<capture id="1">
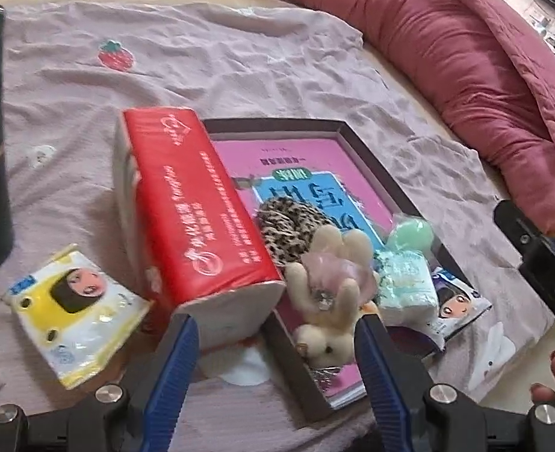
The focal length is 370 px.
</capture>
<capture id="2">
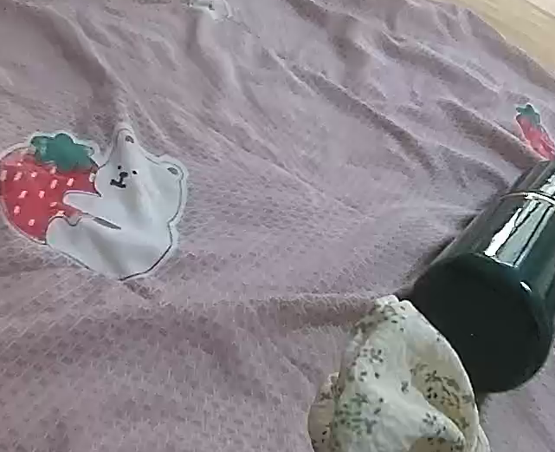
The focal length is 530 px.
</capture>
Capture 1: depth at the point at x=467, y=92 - 66.1 cm
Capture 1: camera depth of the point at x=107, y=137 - 36.2 cm
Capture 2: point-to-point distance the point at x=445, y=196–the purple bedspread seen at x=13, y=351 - 25.8 cm
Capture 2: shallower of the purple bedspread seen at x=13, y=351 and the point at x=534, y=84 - the purple bedspread seen at x=13, y=351
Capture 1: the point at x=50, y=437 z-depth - 6.2 cm
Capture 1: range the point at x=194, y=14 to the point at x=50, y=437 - 73.9 cm
